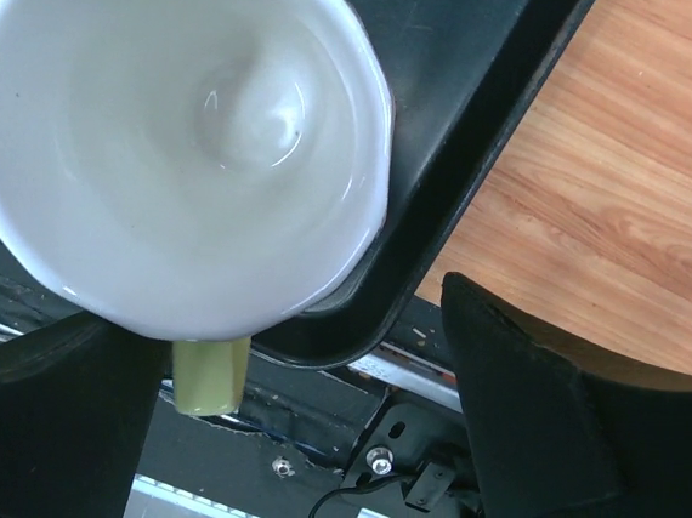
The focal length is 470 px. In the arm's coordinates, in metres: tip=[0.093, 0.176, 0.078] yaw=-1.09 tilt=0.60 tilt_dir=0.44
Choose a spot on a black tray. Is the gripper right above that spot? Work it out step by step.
Black tray: pixel (470, 17)
Spot straight below the gripper: (311, 229)
Gap right in the picture ≈ 0.065 m
Gap up in the picture ≈ 0.089 m
Picture right, in the arm's axes = (cos(yaw), sin(yaw)) = (cos(-1.09), sin(-1.09)) = (0.462, -0.887)
Picture up, in the arm's axes = (-sin(yaw), cos(yaw)) = (0.887, 0.462)
Move = gap right · picture right + gap up · picture up = 0.065 · (0.462, -0.887) + 0.089 · (0.887, 0.462) = (0.109, -0.017) m
New position = tip + move = (0.093, 0.176) + (0.109, -0.017) = (0.202, 0.159) m
Length of the move = √(0.109² + (-0.017)²) = 0.110 m
Lined up (within 0.02 m)? 0.110 ≥ 0.02, so no
